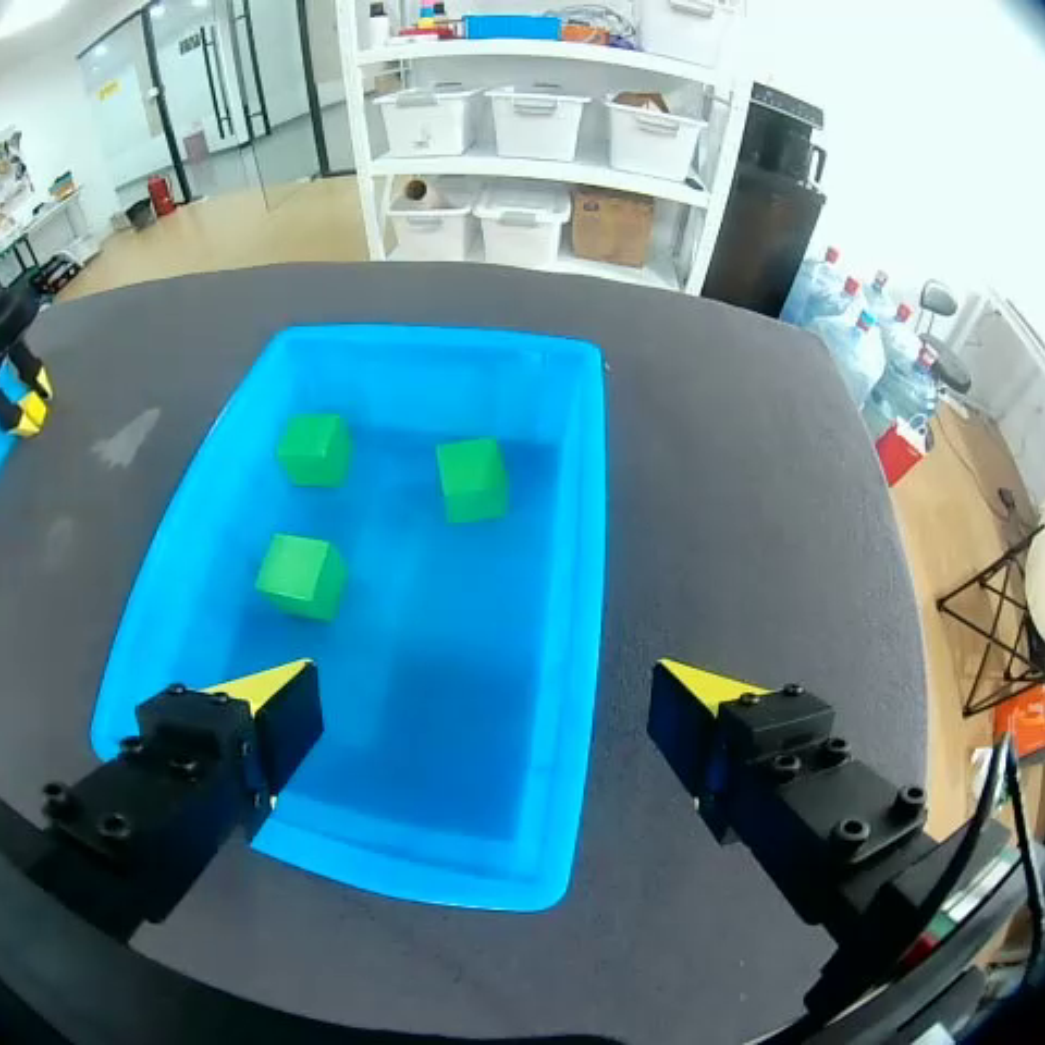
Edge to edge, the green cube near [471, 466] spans 2.9 cm.
